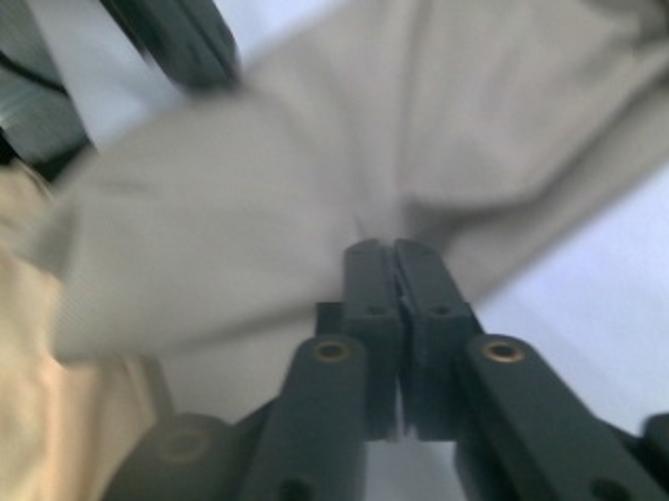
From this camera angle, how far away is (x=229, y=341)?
0.352ft

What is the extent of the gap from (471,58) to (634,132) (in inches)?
1.94

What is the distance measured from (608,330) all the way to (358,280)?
0.07 m

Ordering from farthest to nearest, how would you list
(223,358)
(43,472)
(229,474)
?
(43,472) > (223,358) > (229,474)

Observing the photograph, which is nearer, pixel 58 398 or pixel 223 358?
pixel 223 358

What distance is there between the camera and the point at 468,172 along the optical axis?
11.4cm

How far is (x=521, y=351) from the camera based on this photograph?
0.220 ft

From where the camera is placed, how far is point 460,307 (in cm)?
7.6

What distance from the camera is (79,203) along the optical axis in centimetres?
13.1

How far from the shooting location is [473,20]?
0.477 ft

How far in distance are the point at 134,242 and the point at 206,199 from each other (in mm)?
21

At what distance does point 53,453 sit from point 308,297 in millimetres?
141

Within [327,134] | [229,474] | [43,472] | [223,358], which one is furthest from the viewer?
[43,472]

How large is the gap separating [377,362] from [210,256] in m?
0.06

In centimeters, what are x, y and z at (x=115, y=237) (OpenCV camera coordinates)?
(-5.8, -0.3, 12.3)

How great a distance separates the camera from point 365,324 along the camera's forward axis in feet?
0.24

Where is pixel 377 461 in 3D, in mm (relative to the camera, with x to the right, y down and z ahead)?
(9, 42, 92)

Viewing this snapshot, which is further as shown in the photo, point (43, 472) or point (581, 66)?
point (43, 472)

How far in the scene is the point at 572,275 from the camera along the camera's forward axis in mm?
100

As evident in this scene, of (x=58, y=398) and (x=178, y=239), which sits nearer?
(x=178, y=239)

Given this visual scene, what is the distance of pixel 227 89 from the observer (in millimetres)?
146

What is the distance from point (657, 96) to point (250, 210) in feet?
0.37

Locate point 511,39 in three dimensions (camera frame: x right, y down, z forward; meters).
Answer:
(0.053, -0.063, 0.134)
